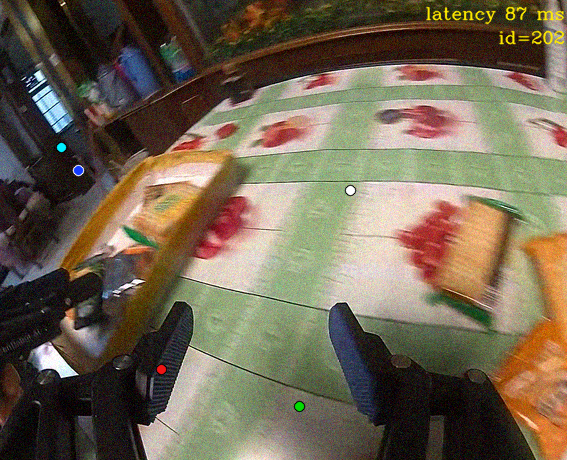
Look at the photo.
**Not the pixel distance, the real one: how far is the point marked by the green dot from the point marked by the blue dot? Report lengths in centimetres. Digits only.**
397.7

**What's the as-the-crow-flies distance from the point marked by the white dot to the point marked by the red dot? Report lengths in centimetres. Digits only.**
22.8

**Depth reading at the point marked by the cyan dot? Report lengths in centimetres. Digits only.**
264.2

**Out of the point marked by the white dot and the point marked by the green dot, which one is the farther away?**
point marked by the white dot

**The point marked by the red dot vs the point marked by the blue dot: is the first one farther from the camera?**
Nope.

